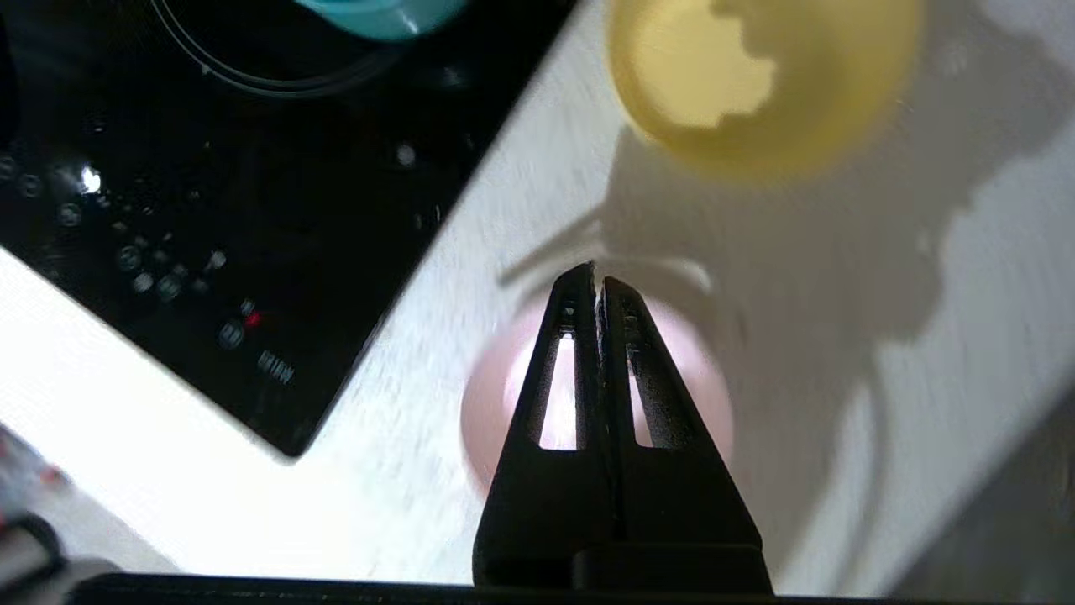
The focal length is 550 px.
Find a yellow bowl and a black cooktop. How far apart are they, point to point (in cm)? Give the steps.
Yellow bowl: at (759, 81), depth ≈ 25.8 cm
Black cooktop: at (244, 148), depth ≈ 29.4 cm
Difference in the image plane ≈ 26.4 cm
Depth difference = 29.4 − 25.8 = 3.6 cm
Total distance = √(difference in the image plane² + depth difference²) = √(26.4² + 3.6²) = 26.6 cm
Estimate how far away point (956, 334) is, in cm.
25.9
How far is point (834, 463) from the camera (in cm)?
27.1
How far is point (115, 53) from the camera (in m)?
0.30
